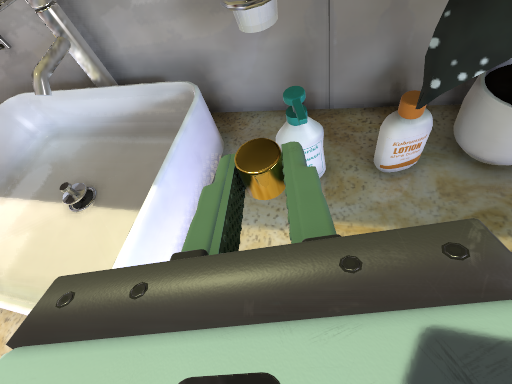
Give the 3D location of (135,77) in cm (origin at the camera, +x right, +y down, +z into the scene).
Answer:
(-25.9, -24.6, 57.6)

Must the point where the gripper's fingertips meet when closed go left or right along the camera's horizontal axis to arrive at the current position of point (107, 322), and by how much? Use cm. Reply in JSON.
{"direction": "left", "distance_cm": 3.7}

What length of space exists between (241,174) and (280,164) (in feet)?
0.07

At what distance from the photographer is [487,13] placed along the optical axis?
19.5cm

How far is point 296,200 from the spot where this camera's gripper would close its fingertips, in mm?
56

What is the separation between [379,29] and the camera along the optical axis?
1.307 feet

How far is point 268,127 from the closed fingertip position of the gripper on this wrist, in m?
0.41

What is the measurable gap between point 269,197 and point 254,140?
0.102 feet

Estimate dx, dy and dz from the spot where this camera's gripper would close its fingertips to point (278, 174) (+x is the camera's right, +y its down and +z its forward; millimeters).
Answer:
(7, 7, -18)

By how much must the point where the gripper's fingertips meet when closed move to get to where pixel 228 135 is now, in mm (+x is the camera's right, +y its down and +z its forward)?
(-61, -102, 407)

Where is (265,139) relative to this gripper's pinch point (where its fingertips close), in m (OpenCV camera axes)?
(0.001, -0.011, -0.014)

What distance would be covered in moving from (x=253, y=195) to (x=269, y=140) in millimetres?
31

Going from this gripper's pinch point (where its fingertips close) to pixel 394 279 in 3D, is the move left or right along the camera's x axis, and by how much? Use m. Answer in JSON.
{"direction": "right", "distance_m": 0.023}

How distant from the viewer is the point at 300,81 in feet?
1.64

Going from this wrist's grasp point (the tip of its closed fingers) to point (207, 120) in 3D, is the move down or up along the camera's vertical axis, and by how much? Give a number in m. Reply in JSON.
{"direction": "up", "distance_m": 0.108}

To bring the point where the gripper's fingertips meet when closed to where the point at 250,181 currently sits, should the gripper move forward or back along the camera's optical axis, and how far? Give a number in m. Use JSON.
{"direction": "back", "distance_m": 0.019}

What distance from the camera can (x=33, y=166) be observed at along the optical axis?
0.62 m

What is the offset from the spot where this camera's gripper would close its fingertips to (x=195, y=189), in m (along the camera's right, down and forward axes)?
(-0.103, 0.012, 0.288)

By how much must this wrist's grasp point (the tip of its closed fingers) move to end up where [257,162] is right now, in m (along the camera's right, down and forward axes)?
(-0.003, 0.002, -0.022)

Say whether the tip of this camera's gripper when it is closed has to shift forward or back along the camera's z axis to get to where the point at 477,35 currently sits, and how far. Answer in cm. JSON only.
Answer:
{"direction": "forward", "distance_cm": 5.0}
